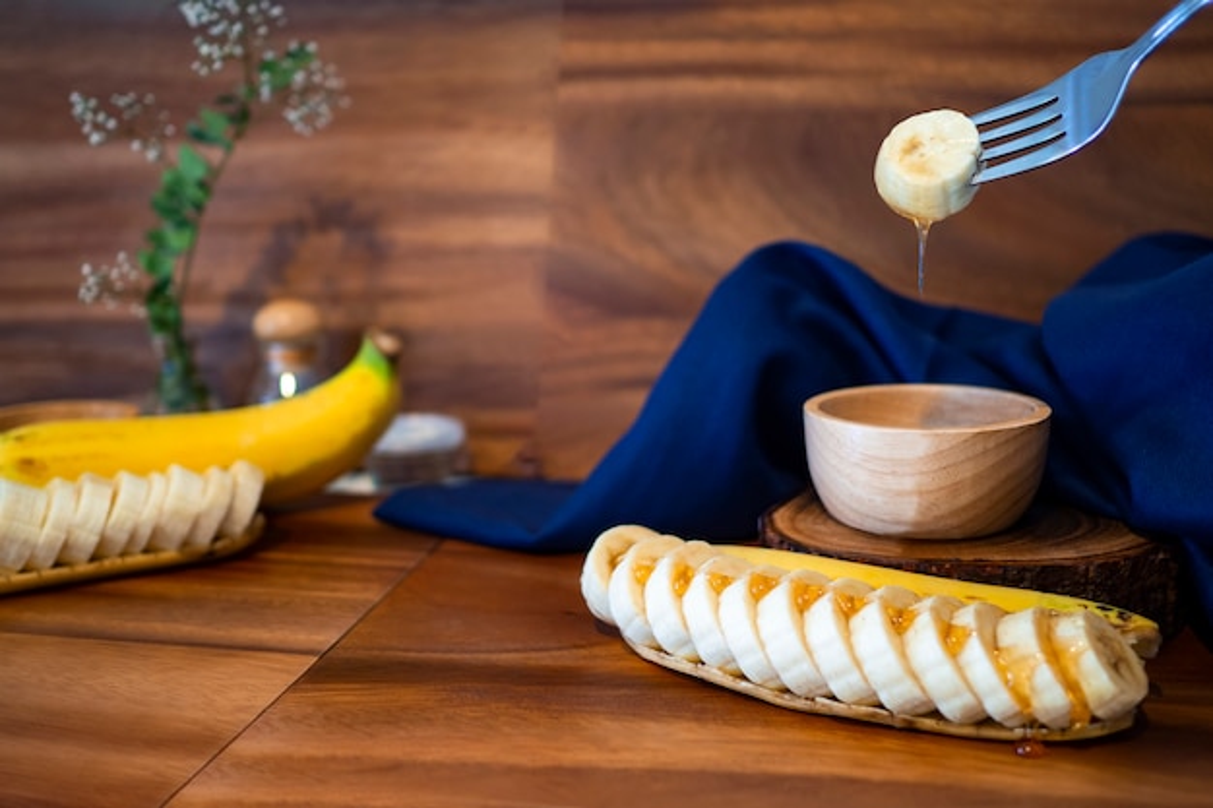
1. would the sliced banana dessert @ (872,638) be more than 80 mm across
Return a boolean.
false
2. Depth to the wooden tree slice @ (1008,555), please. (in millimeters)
approximately 593 mm
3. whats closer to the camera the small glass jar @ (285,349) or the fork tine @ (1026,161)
the fork tine
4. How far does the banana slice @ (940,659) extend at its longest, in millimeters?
approximately 37 mm
